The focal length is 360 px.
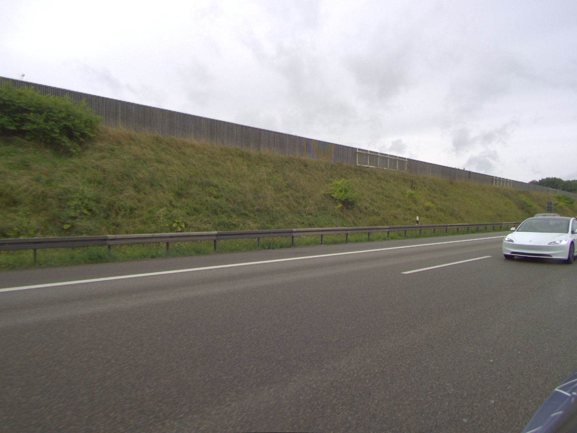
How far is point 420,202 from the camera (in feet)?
118

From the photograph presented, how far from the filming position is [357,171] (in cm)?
3653

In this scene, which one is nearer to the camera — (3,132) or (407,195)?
(3,132)

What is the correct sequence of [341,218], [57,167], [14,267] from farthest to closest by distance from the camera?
[341,218] → [57,167] → [14,267]

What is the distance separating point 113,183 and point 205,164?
270 inches

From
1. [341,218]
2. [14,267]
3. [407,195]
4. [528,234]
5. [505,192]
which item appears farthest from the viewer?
[505,192]

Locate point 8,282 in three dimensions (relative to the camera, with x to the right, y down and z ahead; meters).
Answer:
(-5.90, 1.34, 7.40)

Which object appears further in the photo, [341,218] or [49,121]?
[341,218]

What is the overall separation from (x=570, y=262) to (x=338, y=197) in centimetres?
1701

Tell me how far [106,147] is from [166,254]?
1061 cm

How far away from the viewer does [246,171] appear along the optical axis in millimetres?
24891

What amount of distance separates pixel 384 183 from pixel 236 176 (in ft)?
61.8

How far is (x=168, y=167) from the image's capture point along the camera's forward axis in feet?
68.0

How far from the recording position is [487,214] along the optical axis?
44310 millimetres

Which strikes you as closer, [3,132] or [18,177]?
[18,177]

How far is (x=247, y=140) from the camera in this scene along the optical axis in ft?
97.6

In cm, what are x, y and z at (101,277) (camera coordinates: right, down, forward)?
(-425, 133, 803)

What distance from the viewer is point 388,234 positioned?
22.8 metres

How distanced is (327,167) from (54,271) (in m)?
27.2

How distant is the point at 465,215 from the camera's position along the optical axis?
38691 millimetres

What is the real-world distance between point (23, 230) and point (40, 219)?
2.97 ft

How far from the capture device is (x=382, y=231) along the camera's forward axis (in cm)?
2273

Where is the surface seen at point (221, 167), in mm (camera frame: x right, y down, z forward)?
(-4472, -3108, 23574)
